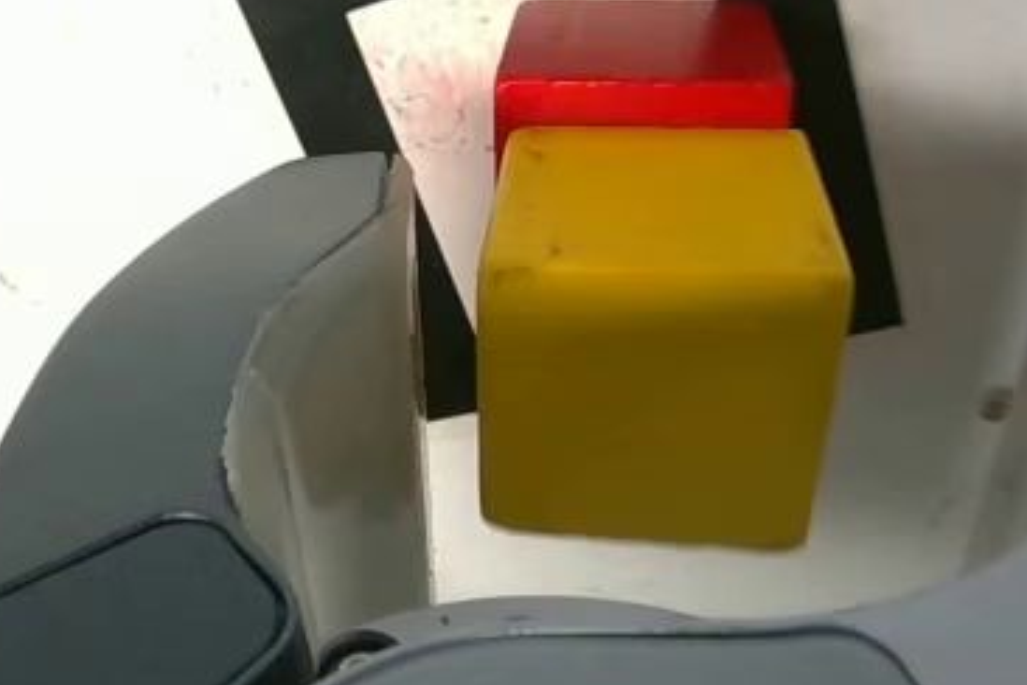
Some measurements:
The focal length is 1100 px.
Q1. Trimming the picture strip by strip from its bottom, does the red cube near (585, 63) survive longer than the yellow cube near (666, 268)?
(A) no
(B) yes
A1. B

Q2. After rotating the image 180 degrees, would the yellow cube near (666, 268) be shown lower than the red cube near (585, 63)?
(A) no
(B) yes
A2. A

